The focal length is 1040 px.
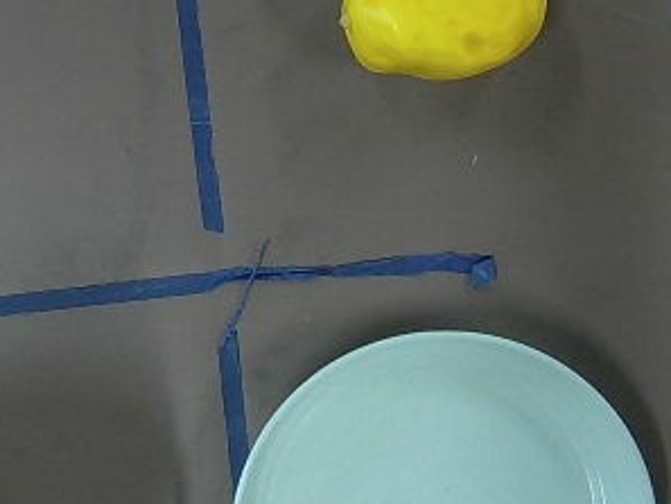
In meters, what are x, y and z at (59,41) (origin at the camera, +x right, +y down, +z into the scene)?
(-0.131, -0.100, 0.483)

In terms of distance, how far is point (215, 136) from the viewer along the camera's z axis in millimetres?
495

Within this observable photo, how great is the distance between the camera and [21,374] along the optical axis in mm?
502

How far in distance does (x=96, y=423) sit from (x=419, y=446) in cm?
15.6

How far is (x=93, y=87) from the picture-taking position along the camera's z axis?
19.16 inches

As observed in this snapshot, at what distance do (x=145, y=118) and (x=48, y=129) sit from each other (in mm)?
47

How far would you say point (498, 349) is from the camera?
1.630 ft

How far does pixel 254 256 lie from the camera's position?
1.653 feet

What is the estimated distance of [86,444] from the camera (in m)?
0.509

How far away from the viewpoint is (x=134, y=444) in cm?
51.1

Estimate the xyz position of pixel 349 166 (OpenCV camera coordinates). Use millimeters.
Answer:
(6, -41, 502)

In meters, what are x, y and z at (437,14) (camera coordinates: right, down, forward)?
(0.043, -0.100, 0.441)

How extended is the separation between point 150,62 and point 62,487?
211 millimetres

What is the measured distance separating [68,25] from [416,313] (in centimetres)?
21.7

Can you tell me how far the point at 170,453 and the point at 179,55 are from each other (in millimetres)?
193

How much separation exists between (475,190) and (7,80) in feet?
0.756

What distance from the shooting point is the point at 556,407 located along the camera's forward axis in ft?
1.669

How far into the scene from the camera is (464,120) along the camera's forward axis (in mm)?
503
